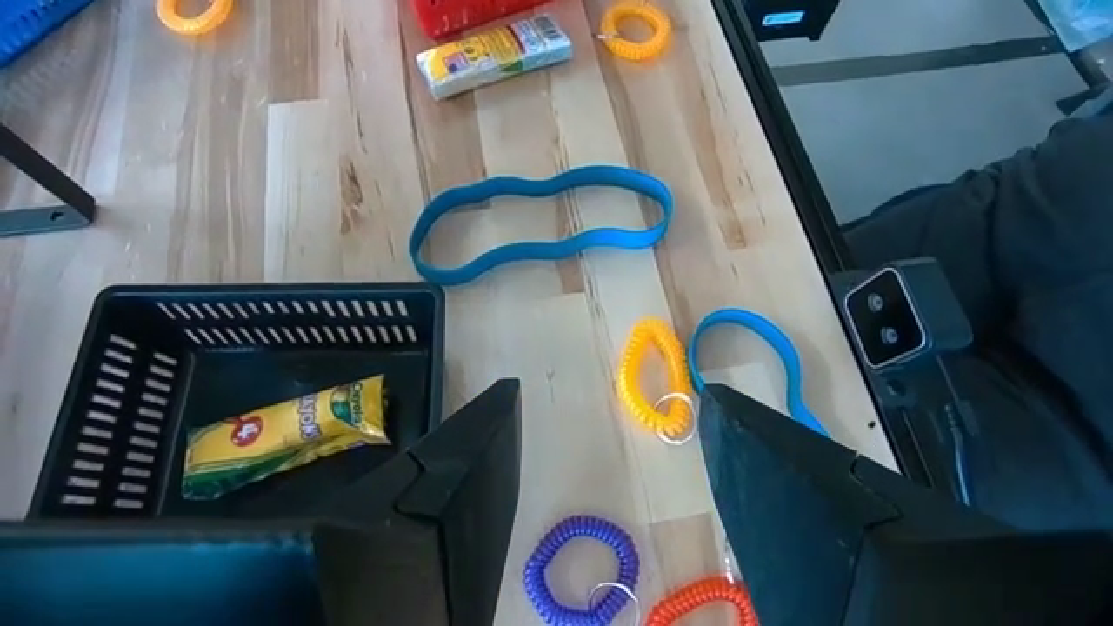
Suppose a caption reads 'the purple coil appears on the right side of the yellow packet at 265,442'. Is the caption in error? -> no
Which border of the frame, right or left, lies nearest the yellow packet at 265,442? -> left
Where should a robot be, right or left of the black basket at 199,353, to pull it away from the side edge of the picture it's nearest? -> right
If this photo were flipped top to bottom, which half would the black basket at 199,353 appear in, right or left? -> left
